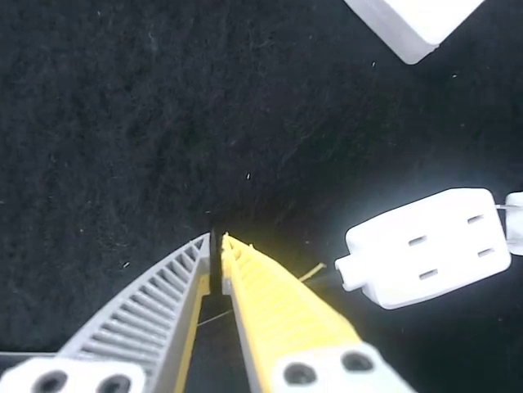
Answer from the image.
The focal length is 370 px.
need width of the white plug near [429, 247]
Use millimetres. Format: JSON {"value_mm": 31}
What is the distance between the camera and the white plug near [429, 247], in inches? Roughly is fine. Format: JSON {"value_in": 5}
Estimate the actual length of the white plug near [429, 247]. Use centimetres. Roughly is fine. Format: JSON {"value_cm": 6}
